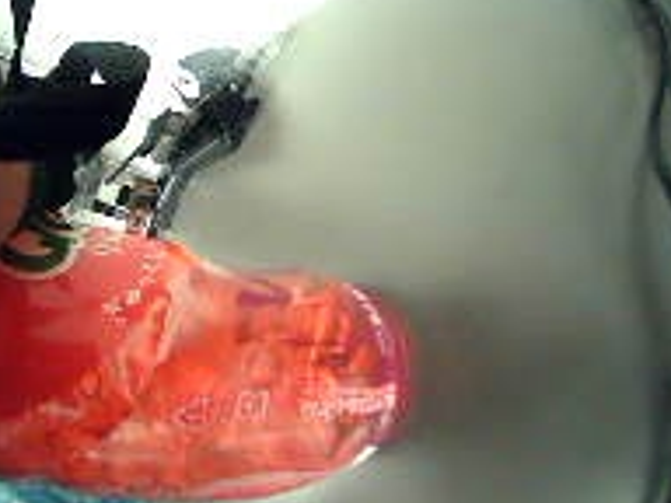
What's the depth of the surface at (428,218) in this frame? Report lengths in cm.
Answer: roughly 8.8 cm
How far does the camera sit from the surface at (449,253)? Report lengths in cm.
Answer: roughly 8.1 cm
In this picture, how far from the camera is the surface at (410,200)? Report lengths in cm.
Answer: roughly 9.4 cm
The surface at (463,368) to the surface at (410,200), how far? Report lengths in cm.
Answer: roughly 6.0 cm
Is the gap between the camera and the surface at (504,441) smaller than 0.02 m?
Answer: no
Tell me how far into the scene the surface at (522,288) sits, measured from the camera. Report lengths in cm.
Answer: roughly 6.4 cm
